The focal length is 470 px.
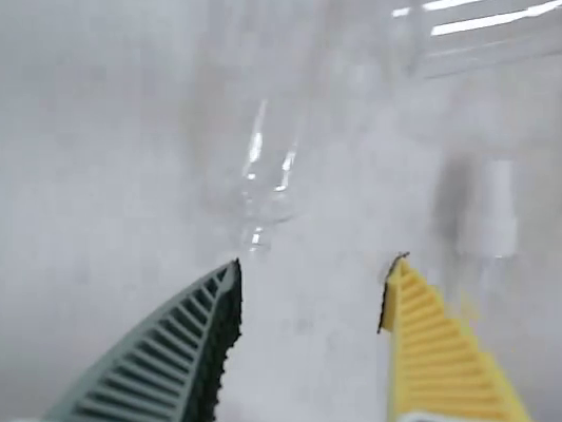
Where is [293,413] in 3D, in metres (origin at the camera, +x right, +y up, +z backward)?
(0.006, -0.096, -0.229)

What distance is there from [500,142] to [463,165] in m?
0.017

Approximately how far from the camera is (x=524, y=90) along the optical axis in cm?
20.0

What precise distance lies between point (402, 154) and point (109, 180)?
12.8 cm

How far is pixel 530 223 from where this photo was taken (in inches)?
8.22

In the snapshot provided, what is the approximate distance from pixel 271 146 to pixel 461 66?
0.285 ft

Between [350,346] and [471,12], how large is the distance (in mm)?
153

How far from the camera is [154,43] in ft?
0.643

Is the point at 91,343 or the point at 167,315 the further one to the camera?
the point at 91,343

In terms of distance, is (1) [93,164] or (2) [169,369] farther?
(1) [93,164]

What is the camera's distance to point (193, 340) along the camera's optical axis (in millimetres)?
99

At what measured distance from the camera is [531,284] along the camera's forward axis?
0.214 meters

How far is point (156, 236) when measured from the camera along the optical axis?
0.215 m

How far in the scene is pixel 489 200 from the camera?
0.680 feet

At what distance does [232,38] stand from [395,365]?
0.152m

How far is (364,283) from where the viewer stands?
0.216m

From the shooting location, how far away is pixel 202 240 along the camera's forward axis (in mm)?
215

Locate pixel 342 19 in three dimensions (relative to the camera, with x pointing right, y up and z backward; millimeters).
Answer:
(25, 79, -195)

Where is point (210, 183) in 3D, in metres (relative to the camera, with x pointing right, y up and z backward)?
(-0.031, 0.012, -0.209)

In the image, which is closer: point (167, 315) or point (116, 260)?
point (167, 315)
